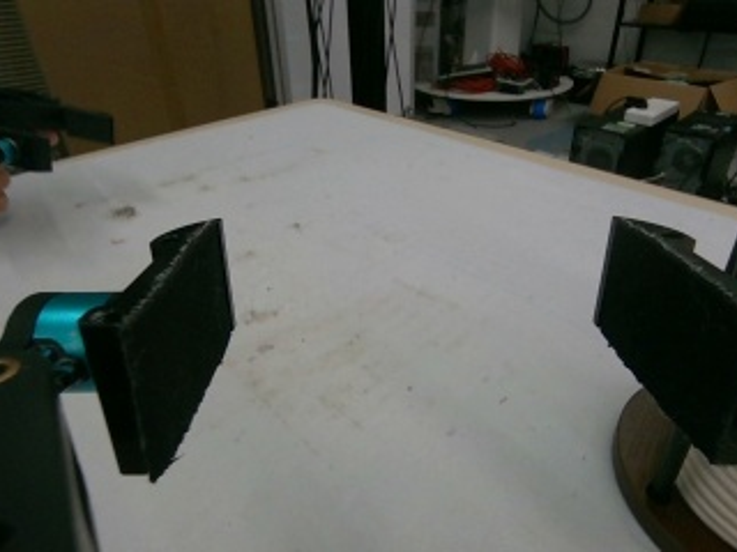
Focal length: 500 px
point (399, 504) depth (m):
0.194
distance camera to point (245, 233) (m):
0.388
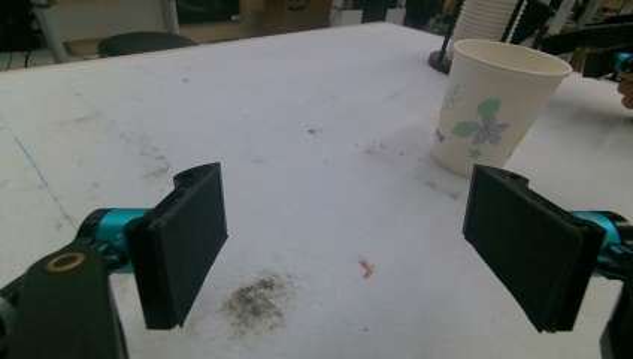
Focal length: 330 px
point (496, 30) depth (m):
0.399
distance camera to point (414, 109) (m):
0.327
